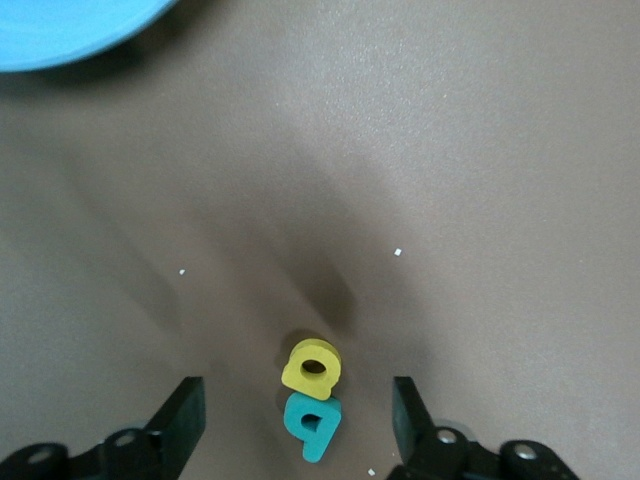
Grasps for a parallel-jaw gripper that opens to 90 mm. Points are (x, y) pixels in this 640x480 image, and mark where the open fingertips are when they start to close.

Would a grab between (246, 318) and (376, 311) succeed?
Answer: No

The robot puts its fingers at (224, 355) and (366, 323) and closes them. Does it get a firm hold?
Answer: No

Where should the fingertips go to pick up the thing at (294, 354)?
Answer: [[244, 415], [382, 387]]

